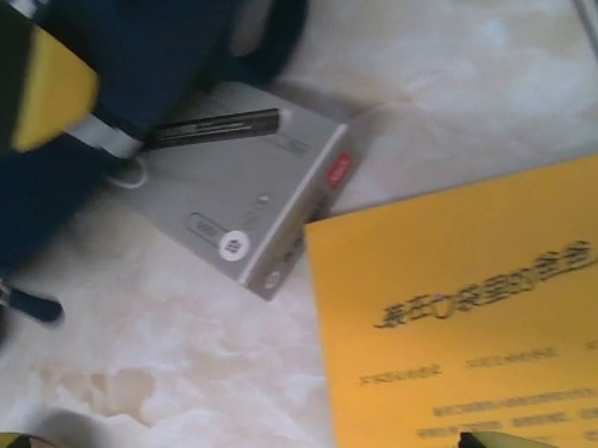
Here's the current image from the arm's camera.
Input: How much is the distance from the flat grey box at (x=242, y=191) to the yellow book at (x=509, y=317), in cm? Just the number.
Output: 12.3
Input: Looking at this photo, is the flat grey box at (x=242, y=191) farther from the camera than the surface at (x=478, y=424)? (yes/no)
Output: yes
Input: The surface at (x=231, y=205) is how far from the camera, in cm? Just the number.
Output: 25.3
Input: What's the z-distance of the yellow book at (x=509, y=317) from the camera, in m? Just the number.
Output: 0.217
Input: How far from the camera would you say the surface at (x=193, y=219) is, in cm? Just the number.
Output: 25.8
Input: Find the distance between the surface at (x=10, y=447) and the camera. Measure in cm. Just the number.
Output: 8.0
